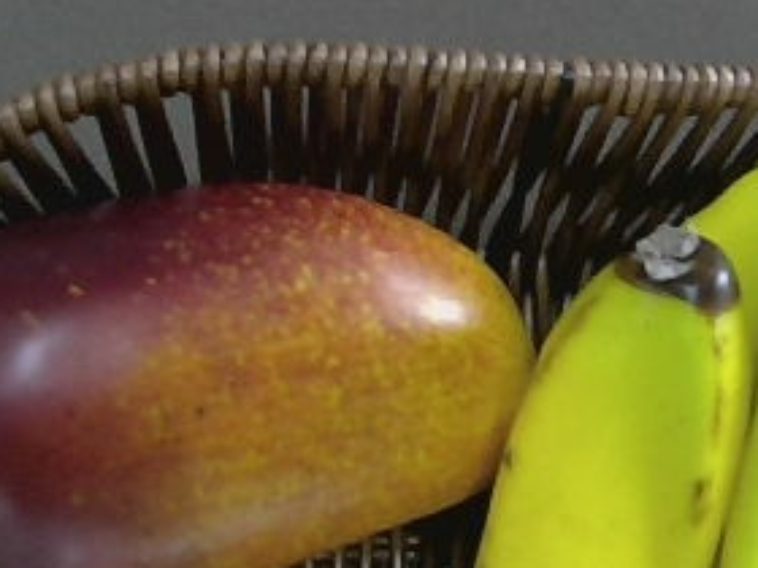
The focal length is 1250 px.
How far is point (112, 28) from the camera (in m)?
0.236
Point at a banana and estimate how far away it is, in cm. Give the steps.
Location: (626, 439)
Endpoints: (485, 531), (711, 562)
Apparent size = √((711 − 485)² + (562 − 531)²) = 228 px
True size ≈ 3.3 cm
Distance from the camera = focal length × true size / apparent size = 1250 × 3.3 / 228 = 18.1 cm
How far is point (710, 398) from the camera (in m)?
0.172
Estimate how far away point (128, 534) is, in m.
0.171
